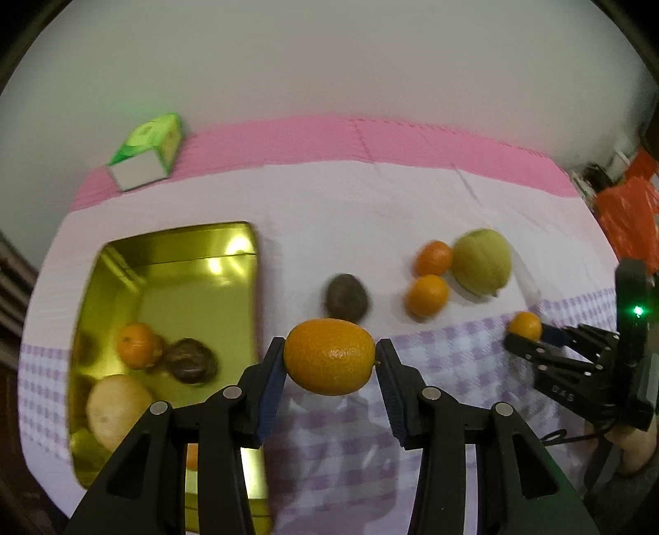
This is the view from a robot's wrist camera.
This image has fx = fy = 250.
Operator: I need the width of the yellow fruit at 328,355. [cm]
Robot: 4.0 centimetres
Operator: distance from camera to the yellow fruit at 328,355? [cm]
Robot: Depth: 10.0 centimetres.
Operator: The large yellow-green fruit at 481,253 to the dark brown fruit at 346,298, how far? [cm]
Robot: They're about 12.7 centimetres apart.
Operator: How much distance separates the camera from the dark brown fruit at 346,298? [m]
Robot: Maybe 0.193 metres.
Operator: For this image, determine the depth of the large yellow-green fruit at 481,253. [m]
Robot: Somewhere near 0.195 metres.
